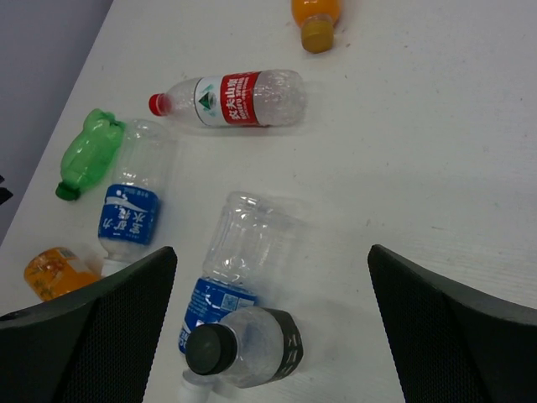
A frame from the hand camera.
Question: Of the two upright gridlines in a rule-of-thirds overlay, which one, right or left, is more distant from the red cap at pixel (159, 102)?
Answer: right

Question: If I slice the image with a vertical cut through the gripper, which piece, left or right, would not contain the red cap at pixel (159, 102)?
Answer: right

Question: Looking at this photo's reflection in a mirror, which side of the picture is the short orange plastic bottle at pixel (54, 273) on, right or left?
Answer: right

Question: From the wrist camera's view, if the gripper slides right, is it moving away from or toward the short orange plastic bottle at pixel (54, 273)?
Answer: away from

